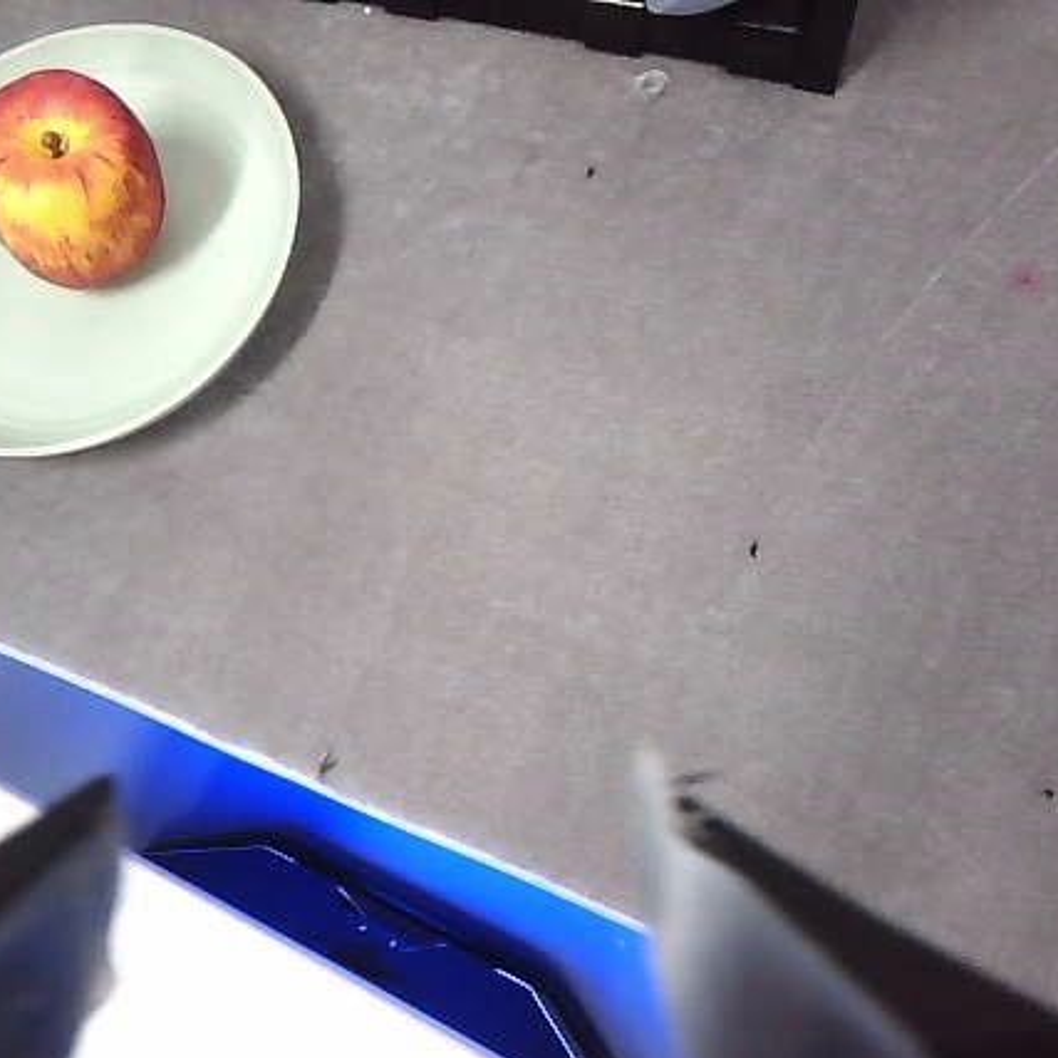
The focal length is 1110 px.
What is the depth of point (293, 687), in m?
0.396
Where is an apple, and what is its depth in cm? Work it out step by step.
Position in the image: (60, 159)
Edge pixels: (2, 242), (132, 113)
Span in pixels = sqrt((132 - 2)**2 + (242 - 113)**2) = 183 px
Real span ~ 6.8 cm
Distance = focal length * real span / span in pixels = 1110 * 6.8 / 183 = 41.2 cm
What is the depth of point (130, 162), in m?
0.414
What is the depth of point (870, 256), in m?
0.398
